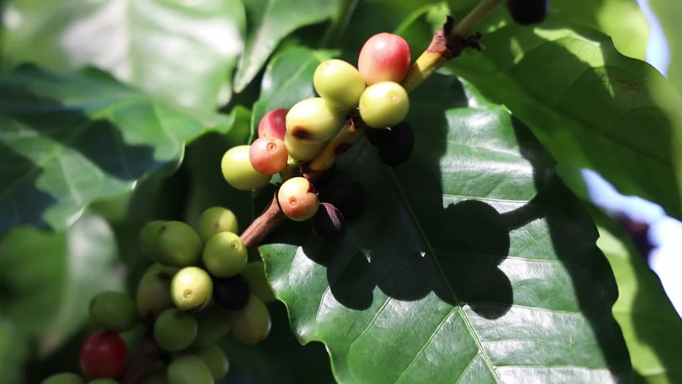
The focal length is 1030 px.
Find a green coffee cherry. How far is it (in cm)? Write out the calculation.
Location: (314, 120)
Endpoints: (286, 124), (344, 117)
Apparent size = sqrt((344 - 286)^2 + (124 - 117)^2) = 58 px
True size: about 1.5 cm
Distance from the camera = focal length * true size / apparent size = 1030 * 1.5 / 58 = 26.6 cm
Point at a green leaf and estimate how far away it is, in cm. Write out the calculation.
Location: (456, 260)
Endpoints: (262, 247), (614, 285)
Apparent size = sqrt((614 - 262)^2 + (285 - 247)^2) = 354 px
True size: about 9.7 cm
Distance from the camera = focal length * true size / apparent size = 1030 * 9.7 / 354 = 28.2 cm
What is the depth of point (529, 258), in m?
0.28
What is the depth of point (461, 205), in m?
0.29
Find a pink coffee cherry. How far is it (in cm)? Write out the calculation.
Location: (384, 58)
Endpoints: (360, 74), (406, 44)
Apparent size = sqrt((406 - 360)^2 + (74 - 44)^2) = 55 px
True size: about 1.4 cm
Distance from the camera = focal length * true size / apparent size = 1030 * 1.4 / 55 = 26.2 cm
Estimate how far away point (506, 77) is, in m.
0.32
